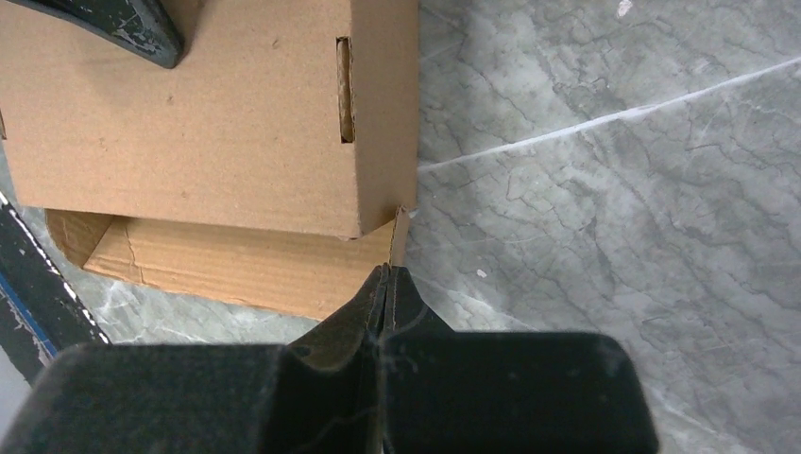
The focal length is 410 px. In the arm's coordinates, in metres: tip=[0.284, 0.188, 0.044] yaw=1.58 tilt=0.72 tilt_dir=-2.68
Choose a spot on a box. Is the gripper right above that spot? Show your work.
Box: at (237, 155)
Going straight down, the gripper lands at: (423, 250)
Error right in the image: about -0.049 m
Error up in the image: about 0.044 m
Image right, in the arm's axes = (cos(yaw), sin(yaw)) = (cos(1.58), sin(1.58)) = (-0.009, 1.000)
Image up, in the arm's axes = (-sin(yaw), cos(yaw)) = (-1.000, -0.009)
Move = error right * image right + error up * image up = -0.049 * (-0.009, 1.000) + 0.044 * (-1.000, -0.009) = (-0.044, -0.049) m
New position = tip + move = (0.284, 0.188) + (-0.044, -0.049) = (0.240, 0.139) m
Distance to move = sqrt((-0.044)^2 + (-0.049)^2) = 0.066 m
Lined up (within 0.02 m)? 0.066 >= 0.02, so no
